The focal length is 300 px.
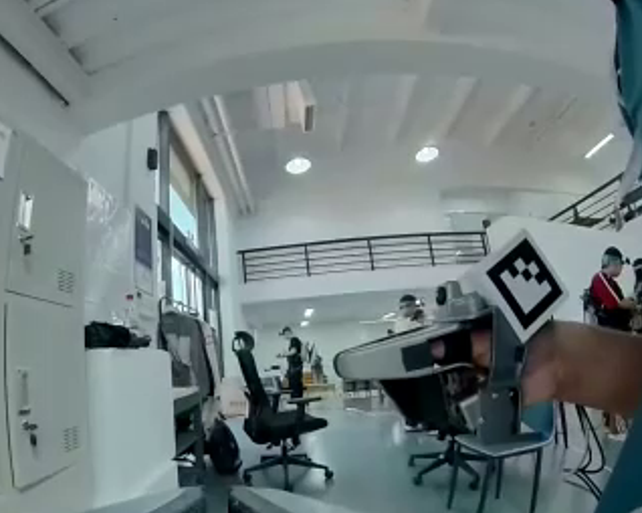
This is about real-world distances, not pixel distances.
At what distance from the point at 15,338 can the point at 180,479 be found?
5.492 feet

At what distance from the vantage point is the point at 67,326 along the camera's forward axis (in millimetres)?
632

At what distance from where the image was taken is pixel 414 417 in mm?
257

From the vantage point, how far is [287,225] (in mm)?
7835

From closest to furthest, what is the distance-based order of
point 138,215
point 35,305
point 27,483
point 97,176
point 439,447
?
1. point 27,483
2. point 35,305
3. point 97,176
4. point 138,215
5. point 439,447

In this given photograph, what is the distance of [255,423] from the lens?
1992mm

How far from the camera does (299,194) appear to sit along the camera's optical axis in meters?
7.94

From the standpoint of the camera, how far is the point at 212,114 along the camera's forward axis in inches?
202.03

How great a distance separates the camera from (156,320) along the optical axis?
221.6 cm

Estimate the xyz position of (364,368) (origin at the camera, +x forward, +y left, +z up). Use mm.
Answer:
(238, -37, -86)

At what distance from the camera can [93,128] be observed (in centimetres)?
156.8

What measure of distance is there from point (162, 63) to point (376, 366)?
1.94 metres

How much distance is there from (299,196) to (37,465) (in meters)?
7.81

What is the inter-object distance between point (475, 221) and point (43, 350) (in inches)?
379.03

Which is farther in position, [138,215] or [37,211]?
[138,215]

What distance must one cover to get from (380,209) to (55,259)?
7969mm

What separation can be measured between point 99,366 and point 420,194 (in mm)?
8523

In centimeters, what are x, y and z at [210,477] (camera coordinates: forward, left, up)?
(190.2, 78.5, -176.0)

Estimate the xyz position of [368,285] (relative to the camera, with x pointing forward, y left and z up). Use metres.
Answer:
(7.840, -1.173, -0.696)

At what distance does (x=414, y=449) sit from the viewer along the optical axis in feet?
8.77

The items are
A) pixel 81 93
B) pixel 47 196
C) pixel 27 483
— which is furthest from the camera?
pixel 81 93

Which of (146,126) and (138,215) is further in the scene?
(146,126)

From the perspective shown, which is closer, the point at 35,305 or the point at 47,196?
the point at 35,305
